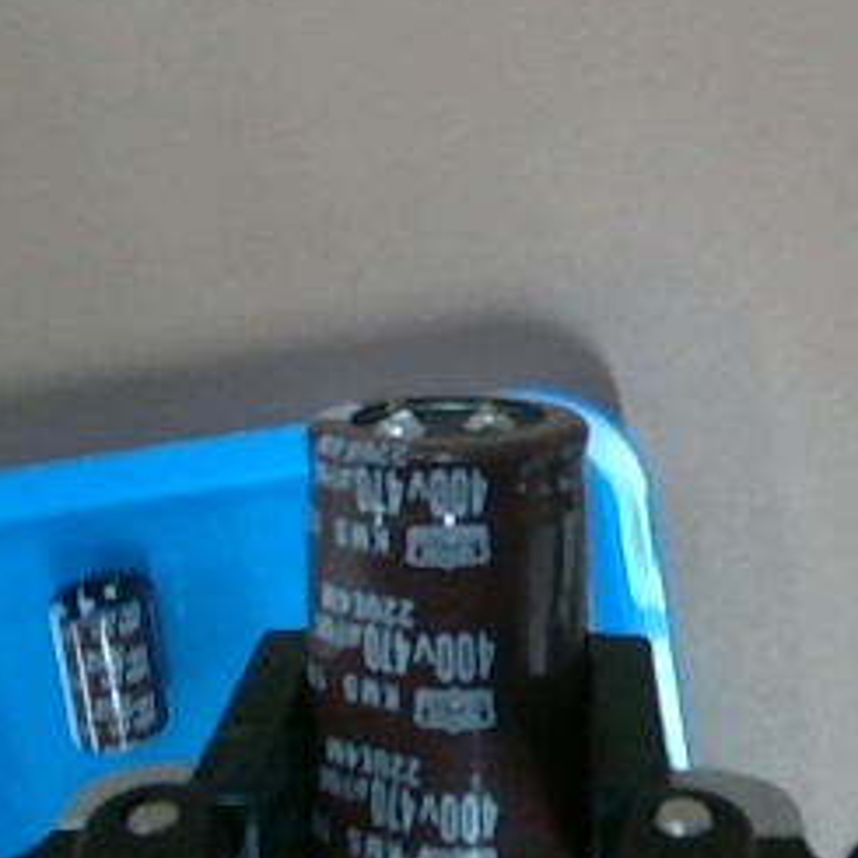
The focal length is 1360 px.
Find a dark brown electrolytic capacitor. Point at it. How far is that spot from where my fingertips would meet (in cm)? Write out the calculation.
Where the fingertips would meet: at (451, 759), depth ≈ 16.4 cm
Dark brown electrolytic capacitor: at (450, 502), depth ≈ 13.0 cm
Forward = object depth − fingertip depth = 13.0 − 16.4 = -3.4 cm
Right of the fingertips ≈ 0.2 cm
Down from the fingertips ≈ -3.8 cm
Straight-line distance = √(forward² + right² + down²) = √((-3.4)² + 0.2² + (-3.8)²) = 5.1 cm
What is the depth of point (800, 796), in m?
0.455
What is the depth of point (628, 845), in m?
0.114
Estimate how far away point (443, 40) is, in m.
0.388
